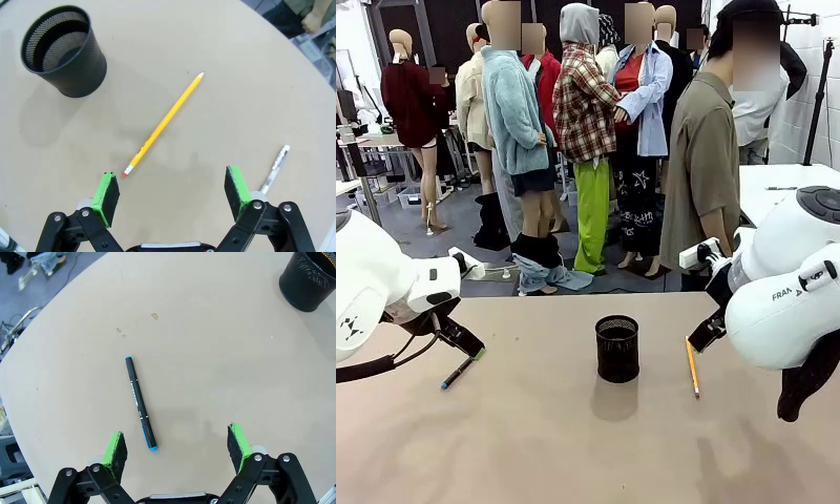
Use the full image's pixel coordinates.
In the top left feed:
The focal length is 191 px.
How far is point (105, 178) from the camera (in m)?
0.121
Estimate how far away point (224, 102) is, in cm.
26.7
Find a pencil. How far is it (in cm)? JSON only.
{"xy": [163, 123], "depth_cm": 24.8}
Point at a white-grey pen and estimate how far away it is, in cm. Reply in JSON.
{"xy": [274, 168], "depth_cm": 27.0}
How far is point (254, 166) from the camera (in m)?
0.266
